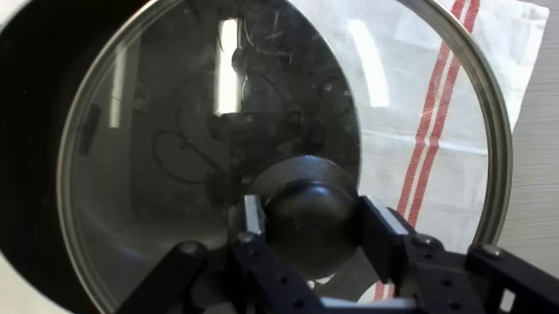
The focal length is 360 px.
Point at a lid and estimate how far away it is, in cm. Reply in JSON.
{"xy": [233, 85], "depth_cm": 19.3}
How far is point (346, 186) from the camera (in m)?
0.162
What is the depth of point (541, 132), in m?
0.354
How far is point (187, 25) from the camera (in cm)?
18.5
